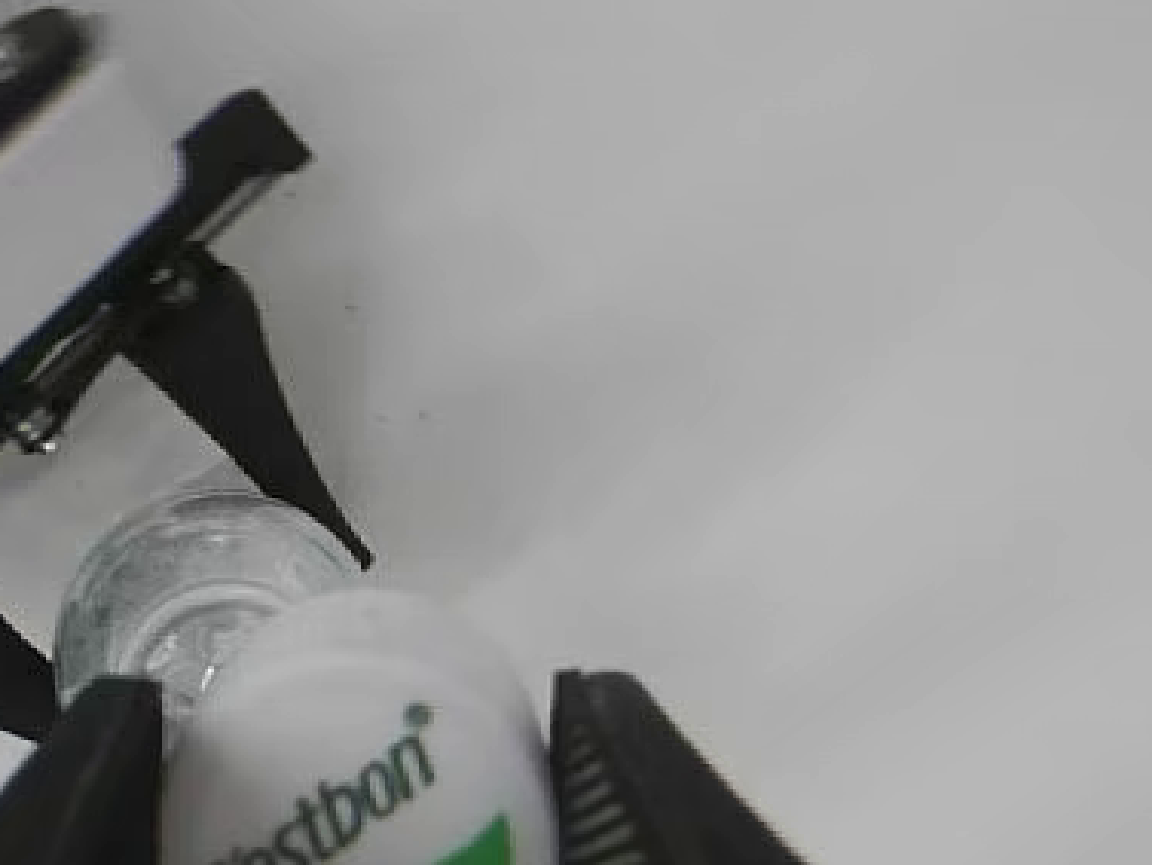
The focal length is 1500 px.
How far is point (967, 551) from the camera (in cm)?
38.3
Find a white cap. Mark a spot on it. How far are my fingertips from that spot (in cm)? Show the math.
Where the fingertips would meet: at (362, 787), depth ≈ 12.1 cm
White cap: at (359, 832), depth ≈ 10.5 cm
Forward = object depth − fingertip depth = 10.5 − 12.1 = -1.6 cm
Right of the fingertips ≈ 0.0 cm
Down from the fingertips ≈ 0.0 cm
Distance = √(forward² + right² + down²) = √((-1.6)² + 0.0² + 0.0²) = 1.6 cm
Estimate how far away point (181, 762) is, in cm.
10.9
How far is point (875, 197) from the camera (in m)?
0.383
